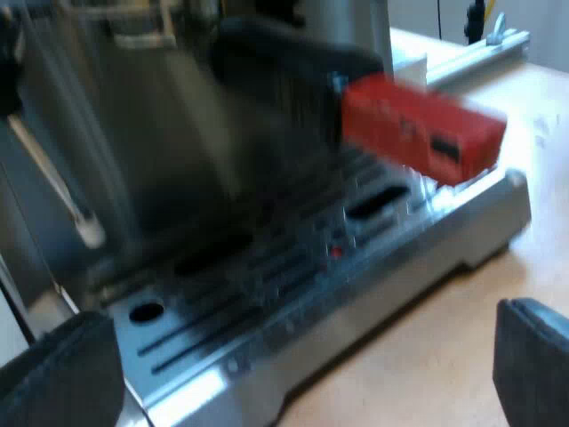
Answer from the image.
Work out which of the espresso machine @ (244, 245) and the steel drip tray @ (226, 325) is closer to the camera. steel drip tray
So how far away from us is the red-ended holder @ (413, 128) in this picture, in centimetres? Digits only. 15
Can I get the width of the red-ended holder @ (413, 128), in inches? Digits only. 1
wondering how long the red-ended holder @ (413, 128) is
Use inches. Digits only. 2
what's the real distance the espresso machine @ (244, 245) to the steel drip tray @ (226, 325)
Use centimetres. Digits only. 7
